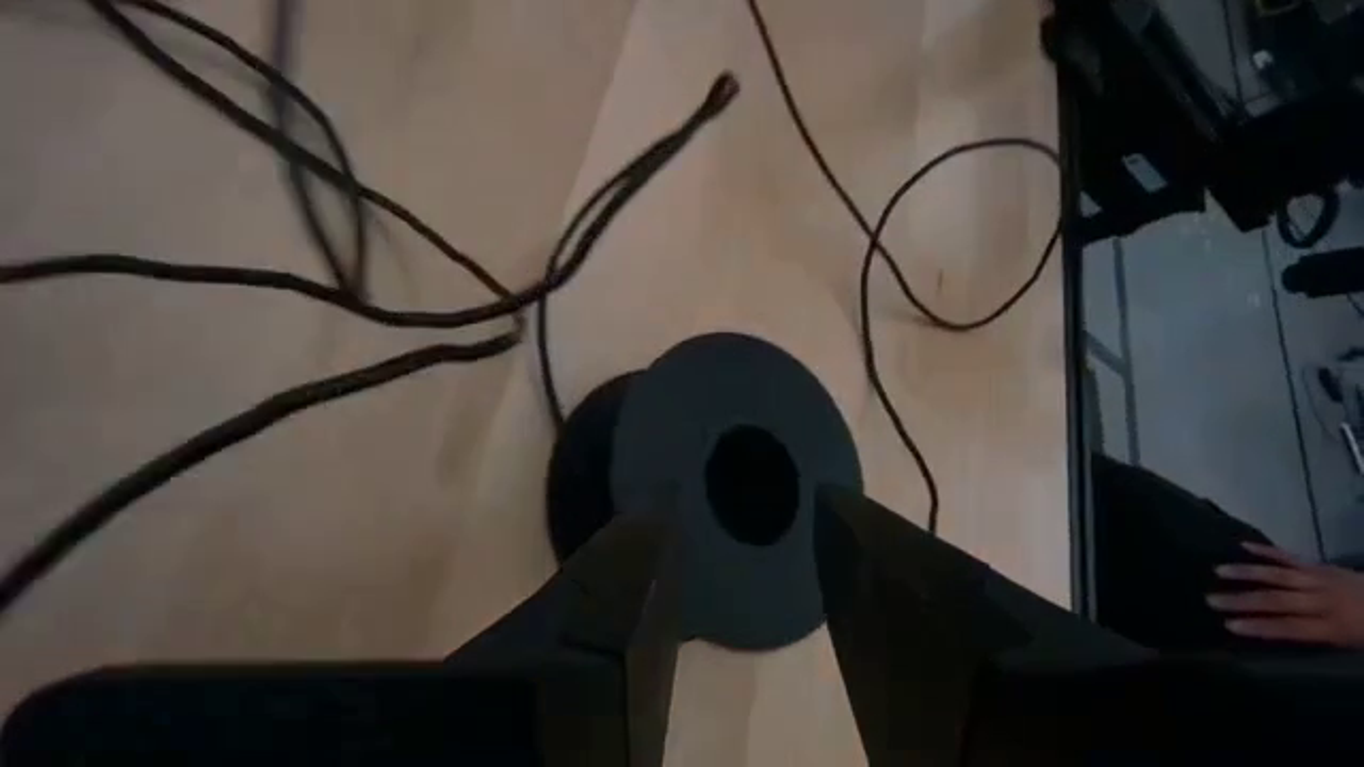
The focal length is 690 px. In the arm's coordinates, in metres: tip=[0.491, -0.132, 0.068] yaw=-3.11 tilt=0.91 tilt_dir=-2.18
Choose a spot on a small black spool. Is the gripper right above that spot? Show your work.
Small black spool: pixel (708, 437)
Spot straight below the gripper: (561, 547)
Error right in the picture ≈ 0.013 m
Error up in the picture ≈ 0.020 m
Picture right, in the arm's axes = (cos(yaw), sin(yaw)) = (cos(-3.11), sin(-3.11)) = (-1.000, -0.032)
Picture up, in the arm's axes = (-sin(yaw), cos(yaw)) = (0.032, -1.000)
Move = error right × picture right + error up × picture up = 0.013 × (-1.000, -0.032) + 0.020 × (0.032, -1.000) = (-0.012, -0.020) m
Goal = tip + move = (0.491, -0.132) + (-0.012, -0.020) = (0.479, -0.152) m
Length of the move = √((-0.012)² + (-0.020)²) = 0.023 m
Lined up (within 0.02 m)? 0.023 ≥ 0.02, so no
